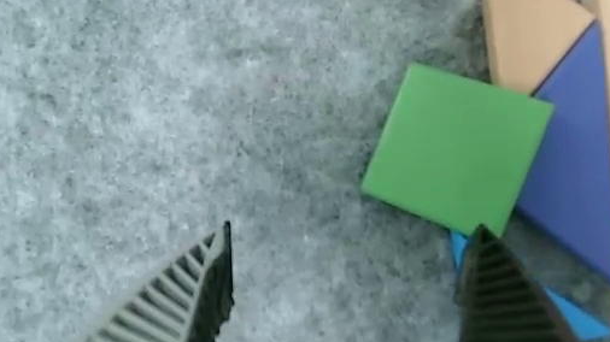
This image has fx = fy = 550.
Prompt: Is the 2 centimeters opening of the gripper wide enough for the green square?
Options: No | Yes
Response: No

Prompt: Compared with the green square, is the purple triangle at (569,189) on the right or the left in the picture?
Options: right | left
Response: right

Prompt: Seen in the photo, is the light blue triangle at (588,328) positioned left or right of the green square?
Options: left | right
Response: right

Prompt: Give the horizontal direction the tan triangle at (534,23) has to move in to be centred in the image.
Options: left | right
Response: left

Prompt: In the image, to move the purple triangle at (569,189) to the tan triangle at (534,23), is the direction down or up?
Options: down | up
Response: up

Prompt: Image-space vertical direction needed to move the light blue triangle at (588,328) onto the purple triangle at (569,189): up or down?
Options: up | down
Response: up

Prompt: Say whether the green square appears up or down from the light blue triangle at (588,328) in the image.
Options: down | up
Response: up

